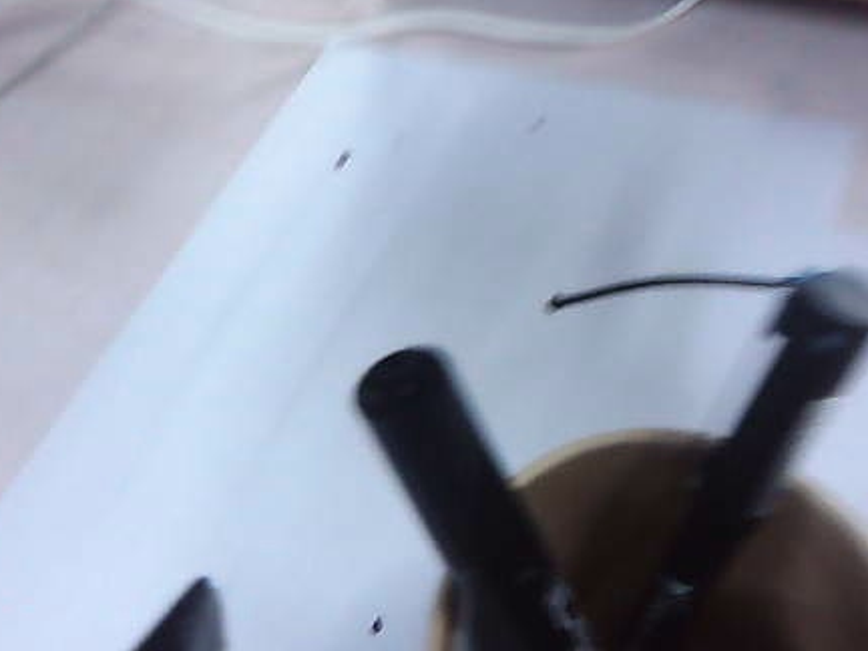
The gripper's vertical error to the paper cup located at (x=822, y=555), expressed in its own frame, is 2 inches down.
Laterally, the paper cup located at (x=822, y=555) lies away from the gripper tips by 3 inches right.
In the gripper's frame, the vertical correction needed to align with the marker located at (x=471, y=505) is 1 inch down.
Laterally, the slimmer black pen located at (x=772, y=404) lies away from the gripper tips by 2 inches right.
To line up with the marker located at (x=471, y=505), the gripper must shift right.
